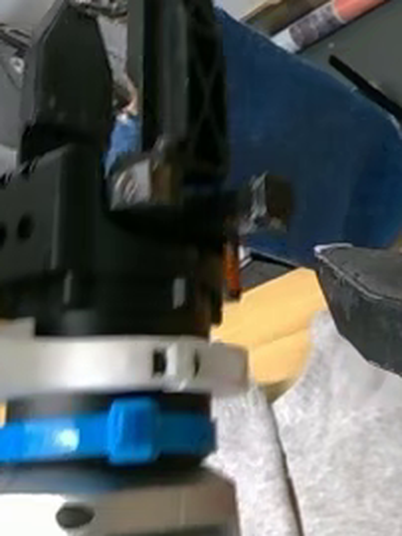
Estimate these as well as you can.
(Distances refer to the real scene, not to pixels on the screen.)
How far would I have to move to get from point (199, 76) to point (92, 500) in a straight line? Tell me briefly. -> Somewhere around 0.095 metres.
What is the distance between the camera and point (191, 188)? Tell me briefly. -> It's about 0.175 metres away.
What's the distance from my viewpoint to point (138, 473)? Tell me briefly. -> 0.173 metres, roughly.
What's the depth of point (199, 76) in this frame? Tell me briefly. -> Close to 0.182 metres.
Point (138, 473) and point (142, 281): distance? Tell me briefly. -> 0.040 metres or so.
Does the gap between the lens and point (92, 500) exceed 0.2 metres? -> No
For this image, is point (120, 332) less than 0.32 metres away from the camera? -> Yes
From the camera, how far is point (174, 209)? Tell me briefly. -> The camera is 0.176 metres from point (174, 209).
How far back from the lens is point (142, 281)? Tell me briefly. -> Its depth is about 0.179 metres.
